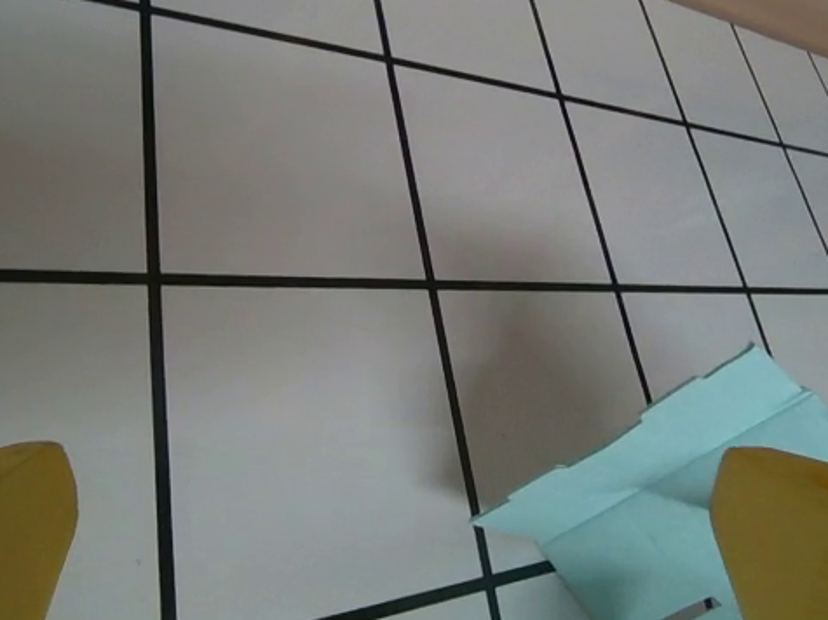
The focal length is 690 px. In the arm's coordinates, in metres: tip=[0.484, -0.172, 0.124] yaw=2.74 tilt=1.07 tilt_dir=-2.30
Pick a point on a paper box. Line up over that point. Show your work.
Paper box: pixel (621, 525)
Where the gripper would land: (172, 545)
Error right in the picture: about 0.134 m
Error up in the picture: about 0.010 m
Picture right, in the arm's axes = (cos(yaw), sin(yaw)) = (cos(2.74), sin(2.74)) = (-0.920, 0.391)
Picture up, in the arm's axes = (-sin(yaw), cos(yaw)) = (-0.391, -0.920)
Move = error right * picture right + error up * picture up = 0.134 * (-0.920, 0.391) + 0.010 * (-0.391, -0.920) = (-0.127, 0.043) m
New position = tip + move = (0.484, -0.172) + (-0.127, 0.043) = (0.357, -0.129) m
Length of the move = sqrt((-0.127)^2 + 0.043^2) = 0.134 m
Lined up already (within 0.02 m)? 0.134 >= 0.02, so no
